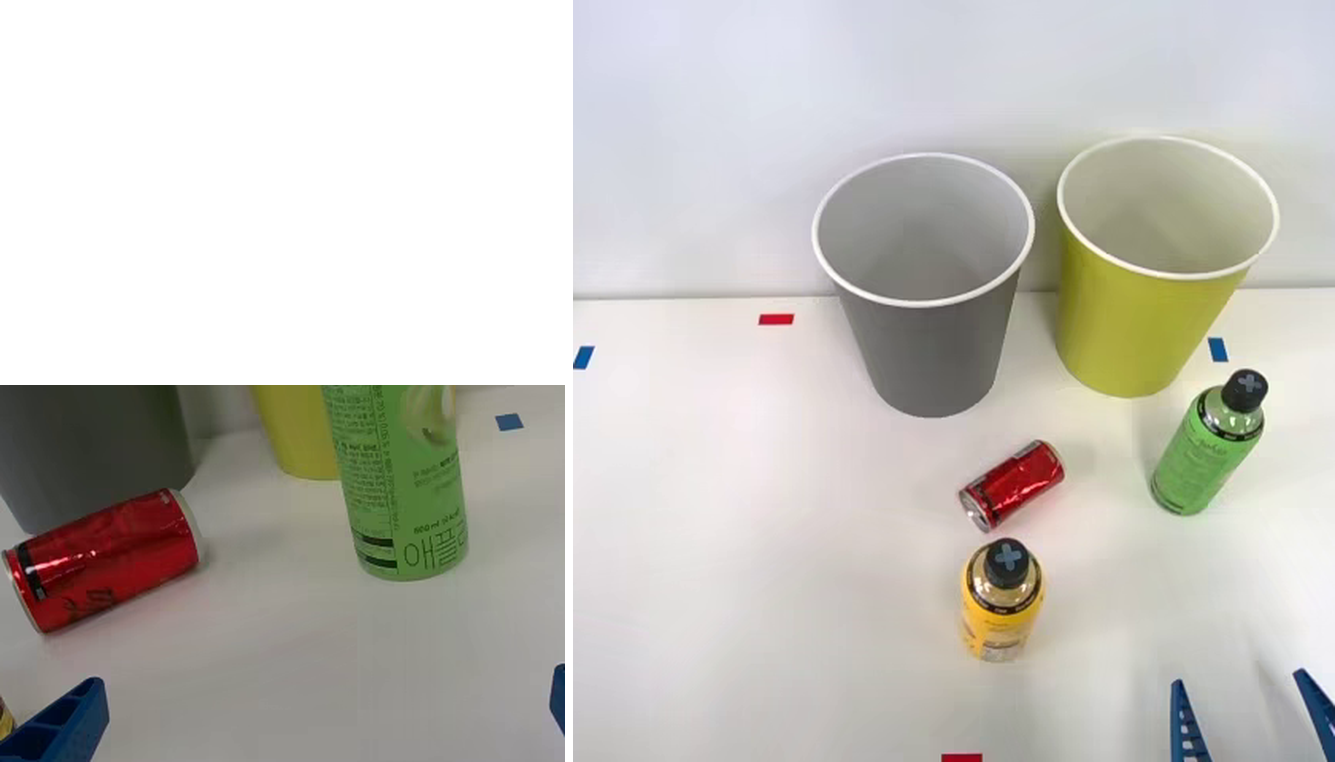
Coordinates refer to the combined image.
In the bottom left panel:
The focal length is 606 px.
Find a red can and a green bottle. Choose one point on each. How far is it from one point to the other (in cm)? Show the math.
Red can: at (103, 561), depth ~ 34.3 cm
Green bottle: at (388, 399), depth ~ 27.6 cm
Difference across the image ~ 17.5 cm
Depth difference = 34.3 - 27.6 = 6.7 cm
Straight-line distance = sqrt(difference across the image**2 + depth difference**2) = sqrt(17.5**2 + 6.7**2) = 18.7 cm
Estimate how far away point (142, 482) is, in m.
0.48
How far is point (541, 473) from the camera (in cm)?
40.8
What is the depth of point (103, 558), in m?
0.34
